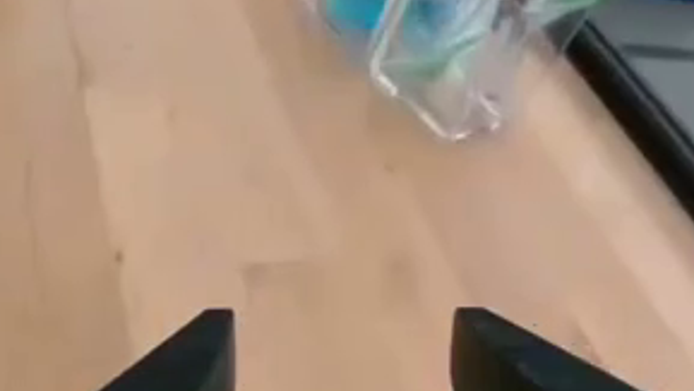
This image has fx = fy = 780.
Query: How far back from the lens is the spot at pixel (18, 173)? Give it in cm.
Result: 28.2 cm
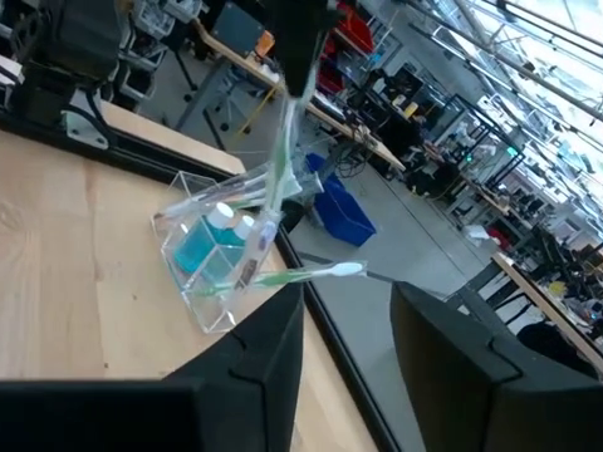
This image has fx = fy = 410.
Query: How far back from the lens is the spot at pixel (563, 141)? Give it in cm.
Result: 477.2 cm
